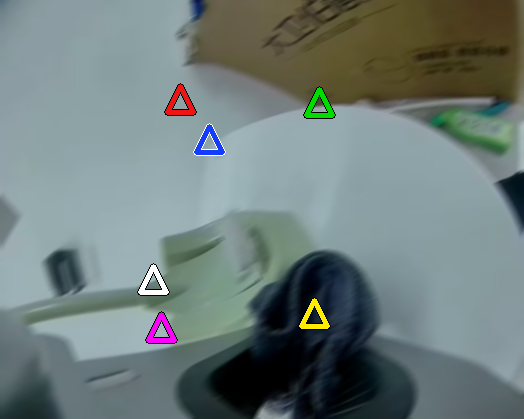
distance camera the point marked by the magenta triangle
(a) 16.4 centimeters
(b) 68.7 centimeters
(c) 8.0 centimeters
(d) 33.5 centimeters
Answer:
b
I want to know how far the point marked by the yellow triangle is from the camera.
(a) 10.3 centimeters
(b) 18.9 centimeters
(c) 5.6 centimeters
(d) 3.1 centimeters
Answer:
c
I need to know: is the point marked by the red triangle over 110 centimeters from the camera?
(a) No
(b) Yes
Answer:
a
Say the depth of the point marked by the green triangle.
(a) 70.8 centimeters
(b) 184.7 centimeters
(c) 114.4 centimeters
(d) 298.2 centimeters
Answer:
a
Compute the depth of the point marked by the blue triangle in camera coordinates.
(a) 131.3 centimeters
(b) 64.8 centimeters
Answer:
b
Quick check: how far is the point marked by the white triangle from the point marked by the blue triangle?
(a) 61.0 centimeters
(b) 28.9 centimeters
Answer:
a
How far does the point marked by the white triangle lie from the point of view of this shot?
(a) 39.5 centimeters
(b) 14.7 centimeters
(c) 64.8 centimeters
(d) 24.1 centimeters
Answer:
c
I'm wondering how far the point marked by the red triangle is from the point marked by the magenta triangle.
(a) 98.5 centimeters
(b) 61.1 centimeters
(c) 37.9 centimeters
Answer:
a
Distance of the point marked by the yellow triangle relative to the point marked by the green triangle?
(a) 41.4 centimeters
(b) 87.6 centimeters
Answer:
b
